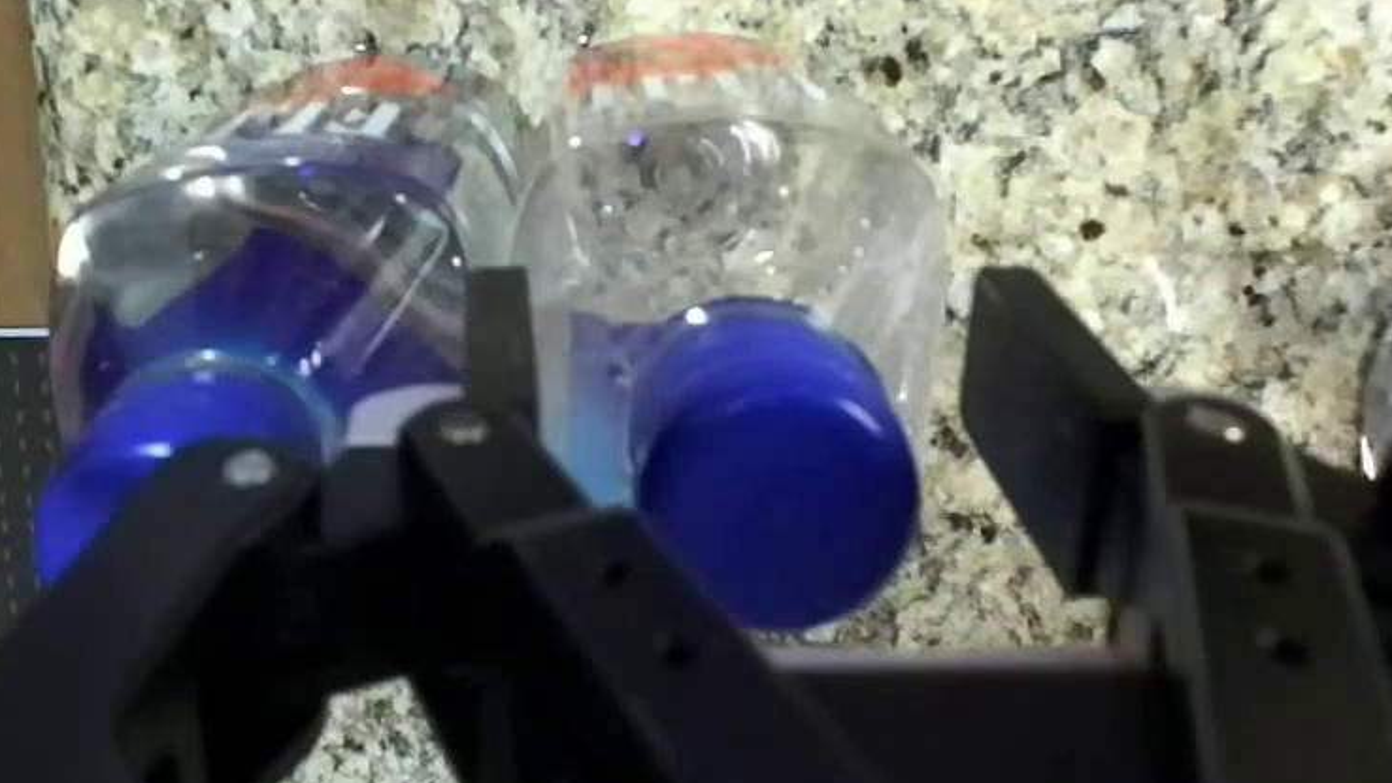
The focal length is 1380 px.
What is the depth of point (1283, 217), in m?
0.313
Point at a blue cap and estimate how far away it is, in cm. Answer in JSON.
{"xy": [766, 434], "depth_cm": 13.6}
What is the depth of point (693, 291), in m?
0.165
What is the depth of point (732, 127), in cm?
18.8
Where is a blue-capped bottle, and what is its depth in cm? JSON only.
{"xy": [732, 217], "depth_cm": 17.2}
